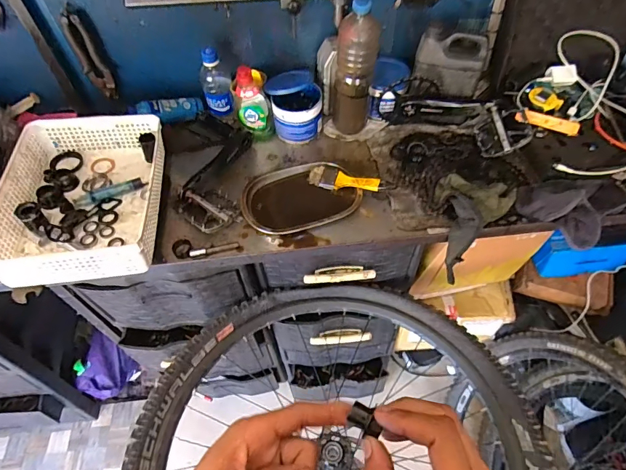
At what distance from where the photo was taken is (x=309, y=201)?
1192 mm

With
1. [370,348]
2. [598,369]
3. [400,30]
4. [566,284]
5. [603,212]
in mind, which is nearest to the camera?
[603,212]

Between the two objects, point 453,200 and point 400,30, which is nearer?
point 453,200

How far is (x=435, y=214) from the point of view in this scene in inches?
29.07

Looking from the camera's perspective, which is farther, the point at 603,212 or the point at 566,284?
the point at 566,284

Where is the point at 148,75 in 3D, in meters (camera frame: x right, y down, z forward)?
(-0.341, -0.331, 0.856)

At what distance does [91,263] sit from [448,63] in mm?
721

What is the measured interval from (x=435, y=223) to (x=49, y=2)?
0.781 m

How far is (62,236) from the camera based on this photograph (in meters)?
0.697

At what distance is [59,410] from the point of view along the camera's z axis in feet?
3.841

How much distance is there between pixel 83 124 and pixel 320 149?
1.538 ft

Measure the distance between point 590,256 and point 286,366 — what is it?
0.874m

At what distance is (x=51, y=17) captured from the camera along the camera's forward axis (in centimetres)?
74.0

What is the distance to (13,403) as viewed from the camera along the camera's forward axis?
122.0 cm

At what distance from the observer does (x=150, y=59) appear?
83.0 cm

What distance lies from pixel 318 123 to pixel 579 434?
114.4 centimetres

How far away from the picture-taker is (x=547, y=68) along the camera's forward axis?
0.852 metres

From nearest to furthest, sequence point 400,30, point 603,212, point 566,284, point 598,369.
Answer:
point 603,212
point 400,30
point 598,369
point 566,284

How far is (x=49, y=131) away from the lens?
0.787 metres

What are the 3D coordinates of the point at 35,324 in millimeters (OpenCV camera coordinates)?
(-729, 236, 1086)

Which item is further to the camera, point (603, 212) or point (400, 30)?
point (400, 30)

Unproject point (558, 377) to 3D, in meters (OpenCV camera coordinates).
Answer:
(0.650, 0.378, 1.091)

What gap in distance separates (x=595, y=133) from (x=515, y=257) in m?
0.314
